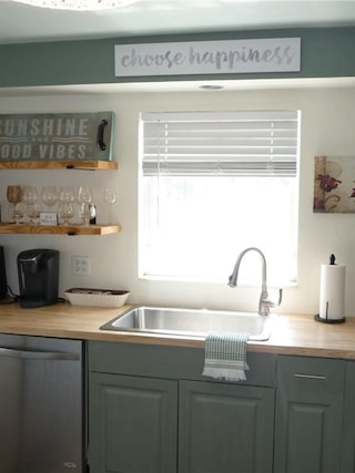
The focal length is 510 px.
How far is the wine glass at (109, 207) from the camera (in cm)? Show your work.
Opposite edges: (109, 187), (109, 222)
Real span ≈ 20.0 cm
Apparent span = 222 − 187 = 35 px
Distance from the camera = focal length × real span ÷ apparent span = 510 × 20.0 ÷ 35 = 291.4 cm
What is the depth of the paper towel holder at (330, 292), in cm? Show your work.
Opposite edges: (331, 254), (331, 323)
Real span ≈ 35.3 cm
Apparent span = 323 − 254 = 69 px
Distance from the camera = focal length × real span ÷ apparent span = 510 × 35.3 ÷ 69 = 260.9 cm
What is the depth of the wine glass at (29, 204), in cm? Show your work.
Opposite edges: (30, 186), (30, 222)
Real span ≈ 21.2 cm
Apparent span = 222 − 186 = 36 px
Distance from the camera = focal length × real span ÷ apparent span = 510 × 21.2 ÷ 36 = 300.3 cm
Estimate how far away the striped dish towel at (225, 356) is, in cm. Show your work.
Opposite edges: (225, 332), (225, 380)
Real span ≈ 21.1 cm
Apparent span = 380 − 332 = 48 px
Distance from the camera = focal length × real span ÷ apparent span = 510 × 21.1 ÷ 48 = 224.2 cm
